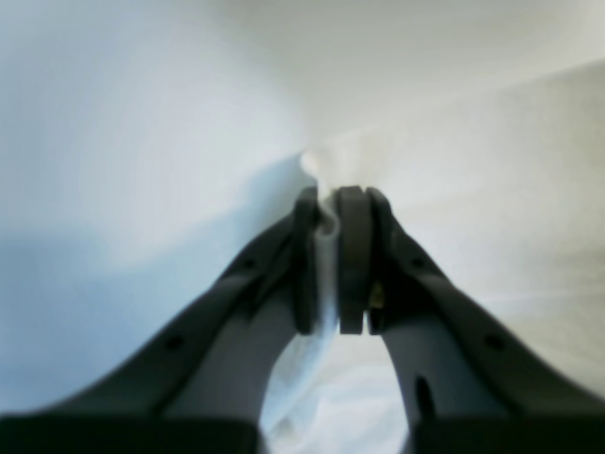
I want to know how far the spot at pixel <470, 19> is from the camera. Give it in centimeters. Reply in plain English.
From the viewpoint of this photo, the spot at pixel <470, 19> is 11.5 centimetres away.
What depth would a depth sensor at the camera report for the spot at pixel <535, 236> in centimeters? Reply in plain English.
The estimated depth of the spot at pixel <535, 236> from the camera is 13.0 centimetres.
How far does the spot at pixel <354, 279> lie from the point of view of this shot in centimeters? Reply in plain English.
Along the camera's viewing axis, the spot at pixel <354, 279> is 9.4 centimetres out.
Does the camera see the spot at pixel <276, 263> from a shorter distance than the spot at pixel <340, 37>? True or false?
True.
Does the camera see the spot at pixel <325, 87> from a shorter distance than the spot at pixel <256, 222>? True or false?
True.
